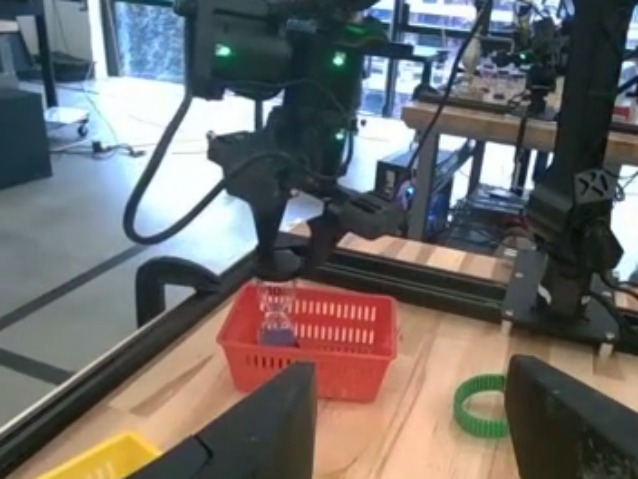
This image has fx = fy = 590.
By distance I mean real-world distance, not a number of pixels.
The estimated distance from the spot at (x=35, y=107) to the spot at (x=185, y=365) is 3.49 metres.
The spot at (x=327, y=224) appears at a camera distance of 0.49 metres.
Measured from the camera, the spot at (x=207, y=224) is 3.23 metres away.
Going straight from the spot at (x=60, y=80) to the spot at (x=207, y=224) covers 3.00 metres.
